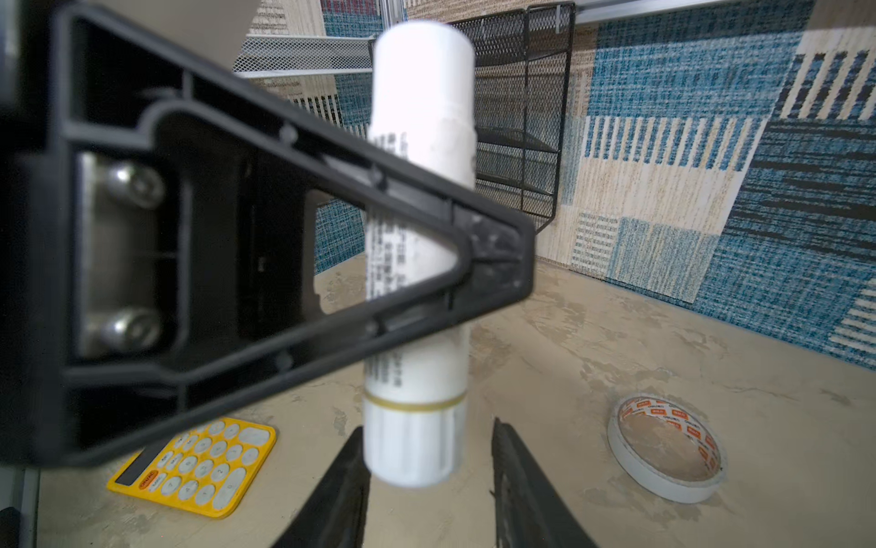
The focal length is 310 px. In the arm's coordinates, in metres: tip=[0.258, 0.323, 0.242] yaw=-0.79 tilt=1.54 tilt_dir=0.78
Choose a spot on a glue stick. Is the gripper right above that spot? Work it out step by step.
Glue stick: pixel (413, 256)
Where the gripper would land: (429, 446)
Gap right in the picture: about 0.001 m
Gap up in the picture: about -0.003 m
Picture right, in the arm's axes = (cos(yaw), sin(yaw)) = (cos(-0.79), sin(-0.79)) = (0.704, -0.710)
Picture up, in the arm's axes = (-sin(yaw), cos(yaw)) = (0.710, 0.704)
Move = gap right * picture right + gap up * picture up = 0.001 * (0.704, -0.710) + (-0.003) * (0.710, 0.704) = (-0.001, -0.003) m
New position = tip + move = (0.258, 0.323) + (-0.001, -0.003) = (0.257, 0.320) m
Length of the move = sqrt((-0.001)^2 + (-0.003)^2) = 0.003 m
Lined up (within 0.02 m)? 0.003 < 0.02, so yes
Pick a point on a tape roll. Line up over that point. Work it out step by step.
Tape roll: pixel (666, 455)
Where the gripper would land: (429, 446)
Gap right in the picture: about 0.217 m
Gap up in the picture: about 0.124 m, ignoring height (the point only appears below the landing spot because of the viewpoint)
Picture right, in the arm's axes = (cos(yaw), sin(yaw)) = (cos(-0.79), sin(-0.79)) = (0.704, -0.710)
Picture up, in the arm's axes = (-sin(yaw), cos(yaw)) = (0.710, 0.704)
Move = gap right * picture right + gap up * picture up = 0.217 * (0.704, -0.710) + 0.124 * (0.710, 0.704) = (0.241, -0.067) m
New position = tip + move = (0.258, 0.323) + (0.241, -0.067) = (0.499, 0.256) m
Length of the move = sqrt(0.241^2 + (-0.067)^2) = 0.250 m
Lined up before the move (within 0.02 m)? 0.250 >= 0.02, so no
